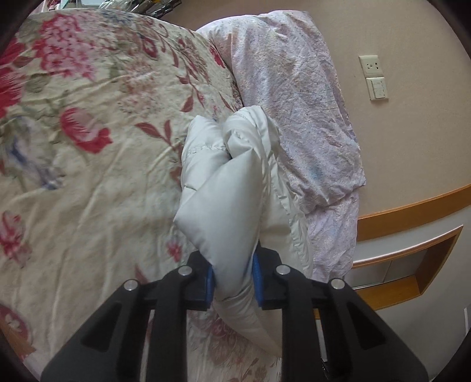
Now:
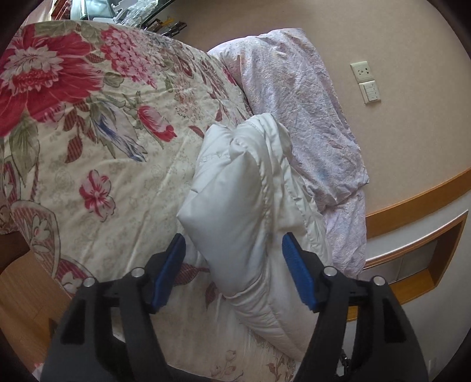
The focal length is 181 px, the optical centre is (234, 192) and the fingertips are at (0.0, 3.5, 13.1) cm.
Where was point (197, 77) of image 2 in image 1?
[165, 58]
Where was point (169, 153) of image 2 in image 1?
[97, 169]
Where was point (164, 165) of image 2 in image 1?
[88, 188]
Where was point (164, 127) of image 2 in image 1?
[95, 132]
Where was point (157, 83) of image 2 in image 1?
[97, 73]
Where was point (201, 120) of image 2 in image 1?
[158, 113]
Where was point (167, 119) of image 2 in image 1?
[102, 120]
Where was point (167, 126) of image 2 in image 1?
[100, 130]
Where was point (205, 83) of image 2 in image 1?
[177, 65]
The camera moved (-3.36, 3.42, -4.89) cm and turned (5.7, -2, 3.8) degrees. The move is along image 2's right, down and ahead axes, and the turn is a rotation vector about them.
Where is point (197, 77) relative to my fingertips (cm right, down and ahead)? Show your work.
In image 1: (165, 58)
Lens distortion: too large to triangulate
Depth by eye ≈ 23.3 cm
Right of the camera ≈ -5.7 cm
Down from the camera ≈ -17.5 cm
From the fingertips = (right, down, depth) − fingertips = (-5.7, -17.5, 23.3) − (0.0, 3.5, 13.1) = (-5.7, -21.0, 10.2) cm
Would the fingertips close on that exact spot? no
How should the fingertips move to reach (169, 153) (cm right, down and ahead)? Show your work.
In image 1: (97, 169)
Lens distortion: too large to triangulate
Depth by eye ≈ 15.0 cm
Right of the camera ≈ -5.7 cm
Down from the camera ≈ -3.4 cm
From the fingertips = (right, down, depth) − fingertips = (-5.7, -3.4, 15.0) − (0.0, 3.5, 13.1) = (-5.7, -6.9, 1.9) cm
Would the fingertips close on that exact spot? no
